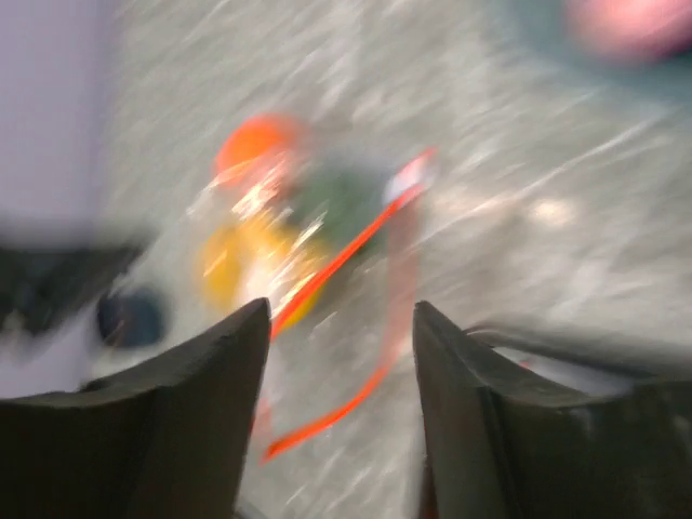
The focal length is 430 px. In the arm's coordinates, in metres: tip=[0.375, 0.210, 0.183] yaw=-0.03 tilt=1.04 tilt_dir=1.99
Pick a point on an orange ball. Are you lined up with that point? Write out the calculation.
Orange ball: pixel (267, 134)
Spot straight below the gripper: (502, 287)
Error right in the image ~ -0.177 m
Error up in the image ~ 0.124 m
Image right, in the arm's axes = (cos(yaw), sin(yaw)) = (cos(-0.03), sin(-0.03)) = (1.000, -0.030)
Image up, in the arm's axes = (-sin(yaw), cos(yaw)) = (0.030, 1.000)
Move = error right * image right + error up * image up = -0.177 * (1.000, -0.030) + 0.124 * (0.030, 1.000) = (-0.173, 0.129) m
New position = tip + move = (0.375, 0.210) + (-0.173, 0.129) = (0.202, 0.339) m
Length of the move = sqrt((-0.173)**2 + 0.129**2) = 0.216 m
Lined up (within 0.02 m)? 0.216 >= 0.02, so no
